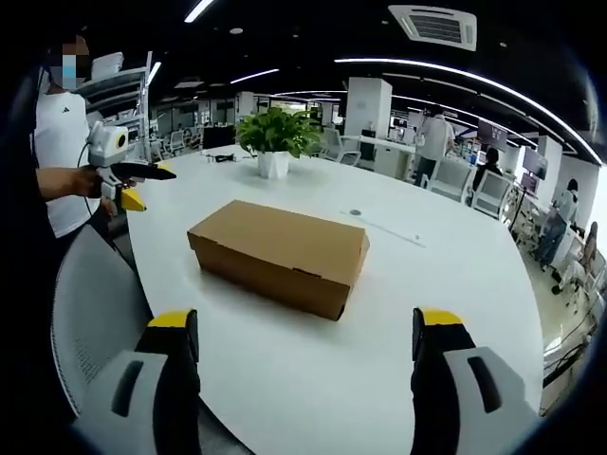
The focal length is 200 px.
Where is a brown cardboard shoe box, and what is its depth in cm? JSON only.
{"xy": [298, 260], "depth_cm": 28.1}
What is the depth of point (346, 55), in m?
3.171
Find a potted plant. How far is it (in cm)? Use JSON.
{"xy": [275, 133], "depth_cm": 75.4}
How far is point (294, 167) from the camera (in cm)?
108.5
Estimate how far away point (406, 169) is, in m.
3.191
